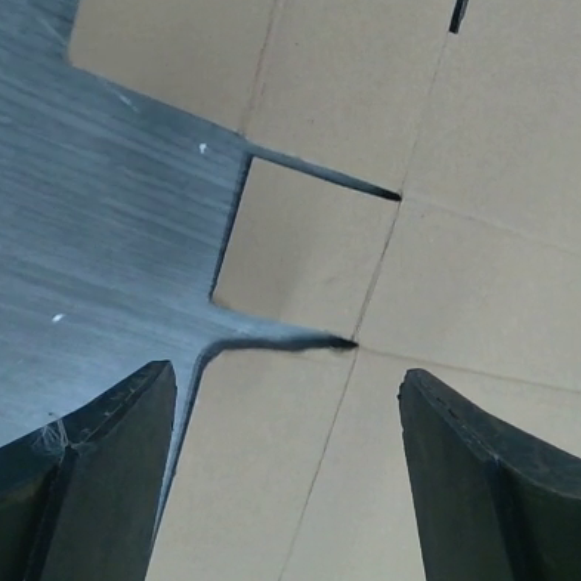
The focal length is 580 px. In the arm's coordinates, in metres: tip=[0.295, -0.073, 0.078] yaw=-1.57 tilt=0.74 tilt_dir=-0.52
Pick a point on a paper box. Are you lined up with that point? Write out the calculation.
Paper box: at (527, 215)
Going straight down, the gripper lands at: (208, 309)
Gap right in the picture ≈ 0.144 m
Gap up in the picture ≈ 0.030 m
Picture right, in the arm's axes = (cos(yaw), sin(yaw)) = (cos(-1.57), sin(-1.57)) = (0.001, -1.000)
Picture up, in the arm's axes = (-sin(yaw), cos(yaw)) = (1.000, 0.001)
Move = gap right × picture right + gap up × picture up = 0.144 × (0.001, -1.000) + 0.030 × (1.000, 0.001) = (0.030, -0.144) m
New position = tip + move = (0.295, -0.073) + (0.030, -0.144) = (0.325, -0.217) m
Length of the move = √(0.030² + (-0.144)²) = 0.147 m
Lined up (within 0.02 m)? 0.147 ≥ 0.02, so no
